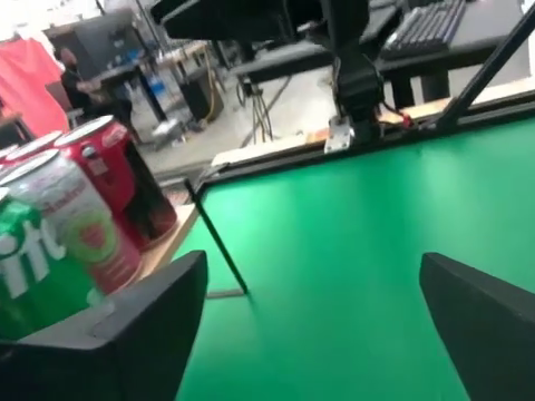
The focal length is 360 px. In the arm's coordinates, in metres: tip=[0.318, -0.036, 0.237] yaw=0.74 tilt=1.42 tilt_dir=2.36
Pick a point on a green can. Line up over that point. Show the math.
Green can: at (0, 267)
Going straight down, the gripper lands: below the picture
Offset right in the picture ≈ -0.181 m
Offset up in the picture ≈ 0.072 m
Picture right, in the arm's axes = (cos(yaw), sin(yaw)) = (cos(0.74), sin(0.74)) = (0.738, 0.674)
Picture up, in the arm's axes = (-sin(yaw), cos(yaw)) = (-0.674, 0.738)
Move = offset right * picture right + offset up * picture up = -0.181 * (0.738, 0.674) + 0.072 * (-0.674, 0.738) = (-0.182, -0.069) m
New position = tip + move = (0.318, -0.036) + (-0.182, -0.069) = (0.136, -0.105) m
Distance to move = sqrt((-0.182)^2 + (-0.069)^2) = 0.195 m
Already lined up (within 0.02 m)? 0.195 >= 0.02, so no
